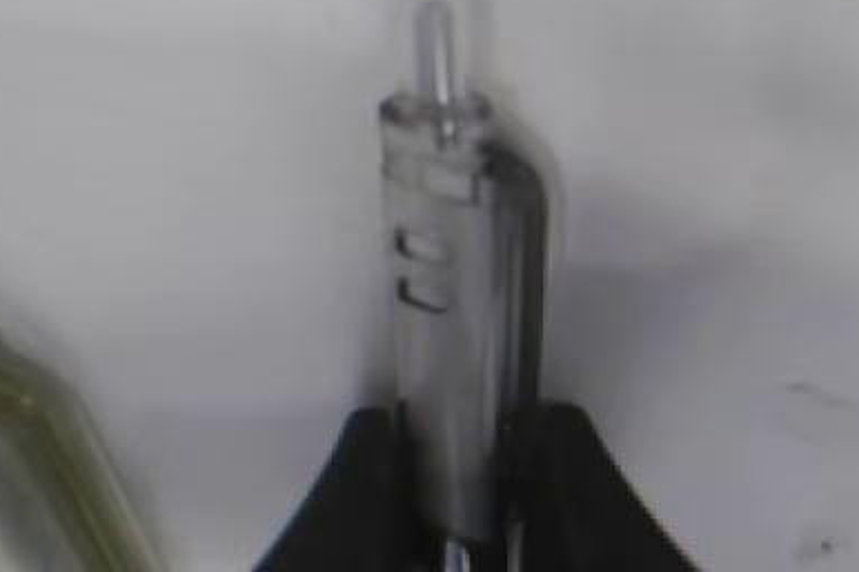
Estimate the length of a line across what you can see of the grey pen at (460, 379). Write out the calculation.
Physical span: about 1.5 cm
Opposite edges: (396, 383), (536, 375)
Span in the image = sqrt((536 - 396)^2 + (383 - 375)^2) = 140 px
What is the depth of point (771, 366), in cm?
11.8
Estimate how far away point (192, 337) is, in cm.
12.3
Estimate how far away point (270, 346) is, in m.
0.122
